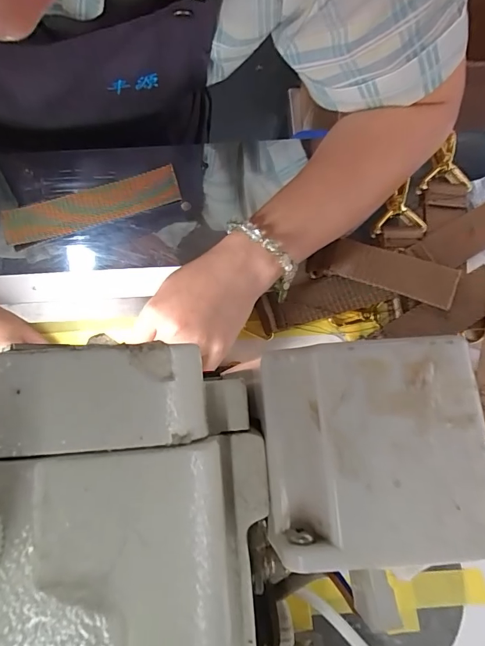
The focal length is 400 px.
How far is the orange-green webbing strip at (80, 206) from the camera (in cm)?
35.5
